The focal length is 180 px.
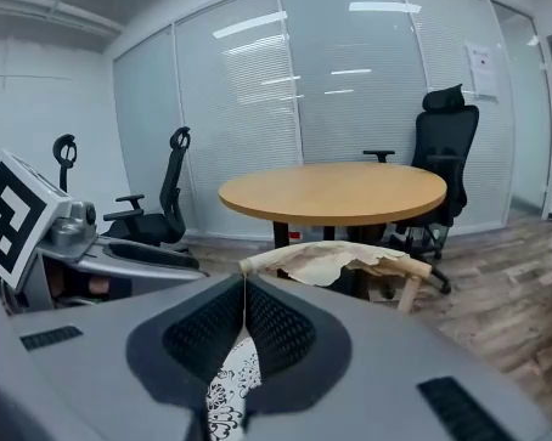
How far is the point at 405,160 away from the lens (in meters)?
1.264

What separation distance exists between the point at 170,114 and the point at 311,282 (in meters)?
1.924

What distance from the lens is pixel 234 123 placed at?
1.392 metres

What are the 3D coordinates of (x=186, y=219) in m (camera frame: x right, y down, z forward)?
(-0.989, 0.009, 1.901)

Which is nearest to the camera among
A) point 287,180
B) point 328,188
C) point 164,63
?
point 328,188

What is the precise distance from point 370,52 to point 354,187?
49.31 inches

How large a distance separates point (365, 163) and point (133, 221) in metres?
1.507

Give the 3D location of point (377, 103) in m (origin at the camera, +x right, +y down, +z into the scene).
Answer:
(0.792, -0.828, 1.134)

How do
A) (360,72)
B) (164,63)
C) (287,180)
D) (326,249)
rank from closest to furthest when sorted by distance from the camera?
(326,249)
(287,180)
(360,72)
(164,63)

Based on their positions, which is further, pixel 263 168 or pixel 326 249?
pixel 263 168

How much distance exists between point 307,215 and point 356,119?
121.1 cm

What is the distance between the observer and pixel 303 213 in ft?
1.427

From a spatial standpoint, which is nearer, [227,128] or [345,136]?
[345,136]

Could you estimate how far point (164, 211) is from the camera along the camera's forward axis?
1110mm

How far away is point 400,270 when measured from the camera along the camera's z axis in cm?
34.0

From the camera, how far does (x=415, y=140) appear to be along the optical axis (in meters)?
1.180

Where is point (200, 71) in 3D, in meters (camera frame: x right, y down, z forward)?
(-0.661, -1.346, 1.225)

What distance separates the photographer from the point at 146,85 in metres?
1.330

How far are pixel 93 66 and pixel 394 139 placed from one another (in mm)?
3457

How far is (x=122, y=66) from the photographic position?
1.245 m

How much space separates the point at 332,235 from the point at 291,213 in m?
0.798

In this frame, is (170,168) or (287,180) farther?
(170,168)

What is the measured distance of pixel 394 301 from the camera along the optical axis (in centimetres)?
97.6
